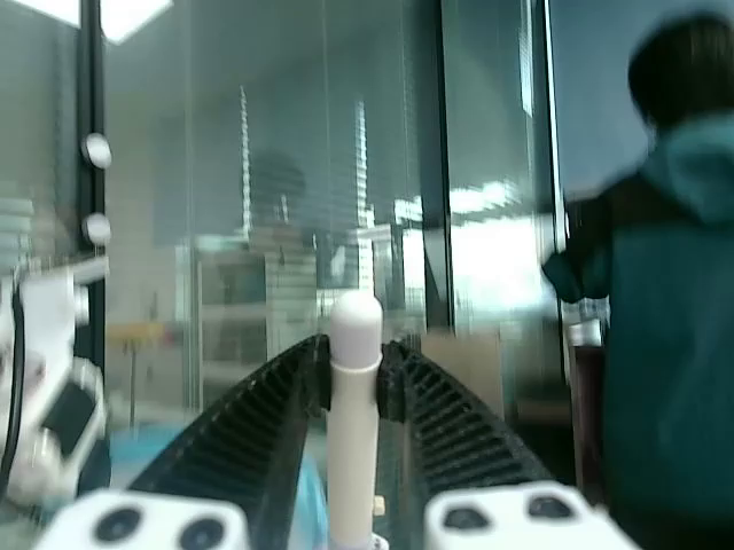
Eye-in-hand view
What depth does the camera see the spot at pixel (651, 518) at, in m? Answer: 0.735
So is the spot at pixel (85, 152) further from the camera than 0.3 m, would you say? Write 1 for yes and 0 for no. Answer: 1
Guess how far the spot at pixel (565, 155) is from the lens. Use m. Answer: 2.023
